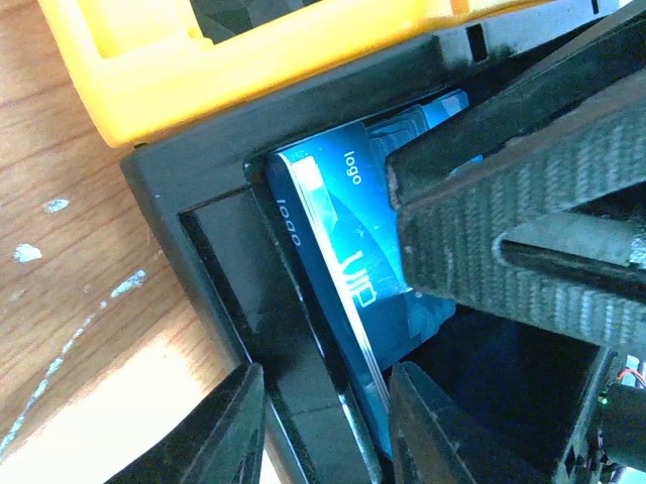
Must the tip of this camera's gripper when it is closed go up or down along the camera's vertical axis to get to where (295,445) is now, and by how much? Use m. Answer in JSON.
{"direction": "down", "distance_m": 0.018}

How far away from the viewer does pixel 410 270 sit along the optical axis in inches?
2.58

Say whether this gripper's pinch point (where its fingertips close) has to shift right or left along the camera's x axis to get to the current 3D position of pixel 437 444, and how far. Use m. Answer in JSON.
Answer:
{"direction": "right", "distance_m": 0.018}

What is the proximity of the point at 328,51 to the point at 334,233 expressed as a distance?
37mm

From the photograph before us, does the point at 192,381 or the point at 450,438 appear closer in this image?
the point at 450,438

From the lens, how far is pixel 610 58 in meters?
0.083

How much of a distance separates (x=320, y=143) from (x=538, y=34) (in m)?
0.068

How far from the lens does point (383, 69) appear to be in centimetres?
8.0

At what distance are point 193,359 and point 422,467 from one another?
75mm

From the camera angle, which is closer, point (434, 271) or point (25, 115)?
point (434, 271)

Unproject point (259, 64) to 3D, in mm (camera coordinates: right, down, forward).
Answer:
(-12, -35, 77)

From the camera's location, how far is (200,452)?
2.30 inches

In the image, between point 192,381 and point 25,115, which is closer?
point 25,115

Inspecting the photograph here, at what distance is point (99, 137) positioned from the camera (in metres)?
0.106

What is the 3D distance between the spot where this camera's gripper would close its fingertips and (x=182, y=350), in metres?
0.049

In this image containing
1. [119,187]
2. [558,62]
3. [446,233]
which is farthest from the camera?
[119,187]

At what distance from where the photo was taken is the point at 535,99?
8.8 cm

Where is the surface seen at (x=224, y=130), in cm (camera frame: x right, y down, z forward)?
(-1.9, -2.2, 7.8)

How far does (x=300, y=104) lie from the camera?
0.079m

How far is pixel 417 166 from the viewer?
0.096 metres

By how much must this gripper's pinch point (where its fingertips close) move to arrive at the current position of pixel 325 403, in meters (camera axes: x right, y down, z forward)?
(0.000, 0.004, 0.000)

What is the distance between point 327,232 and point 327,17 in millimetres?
42

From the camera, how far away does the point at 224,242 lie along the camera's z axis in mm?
84

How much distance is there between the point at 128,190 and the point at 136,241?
0.57 inches

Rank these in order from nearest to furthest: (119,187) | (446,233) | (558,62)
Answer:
(446,233) < (558,62) < (119,187)

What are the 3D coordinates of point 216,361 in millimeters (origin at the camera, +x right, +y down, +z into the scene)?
(-33, 38, 126)

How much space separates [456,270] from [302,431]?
0.064 meters
